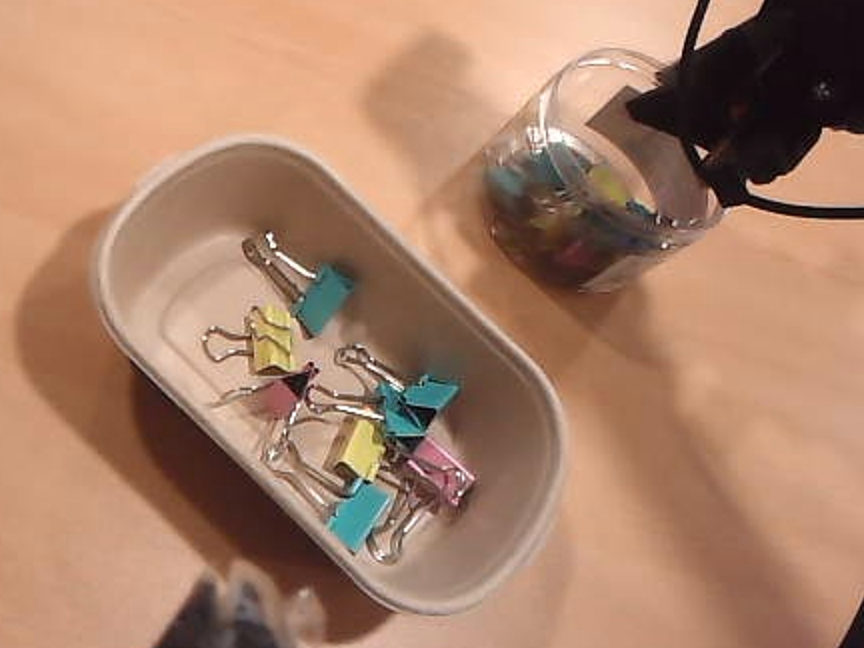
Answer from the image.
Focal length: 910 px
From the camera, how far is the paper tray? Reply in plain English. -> The paper tray sits about 37 cm away.
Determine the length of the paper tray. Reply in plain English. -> Around 19 cm long.
